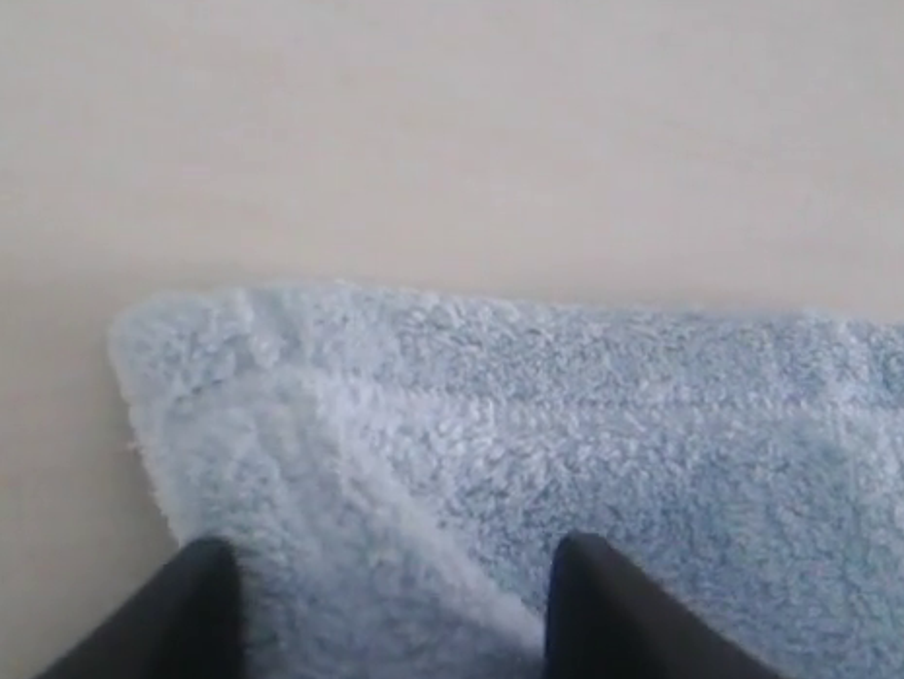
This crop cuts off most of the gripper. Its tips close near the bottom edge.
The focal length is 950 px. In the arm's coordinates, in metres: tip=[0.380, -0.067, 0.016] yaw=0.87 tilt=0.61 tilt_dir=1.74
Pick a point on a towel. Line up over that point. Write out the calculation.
Towel: at (393, 450)
Going straight down, the gripper lands at: (385, 643)
Gap right in the picture ≈ 0.004 m
Gap up in the picture ≈ 0.026 m
Picture right, in the arm's axes = (cos(yaw), sin(yaw)) = (cos(0.87), sin(0.87)) = (0.645, 0.764)
Picture up, in the arm's axes = (-sin(yaw), cos(yaw)) = (-0.764, 0.645)
Move = gap right × picture right + gap up × picture up = 0.004 × (0.645, 0.764) + 0.026 × (-0.764, 0.645) = (-0.017, 0.020) m
Target = tip + move = (0.380, -0.067) + (-0.017, 0.020) = (0.363, -0.047) m
Distance to move = √((-0.017)² + 0.020²) = 0.026 m
Lined up before the move (within 0.02 m)? 0.026 ≥ 0.02, so no
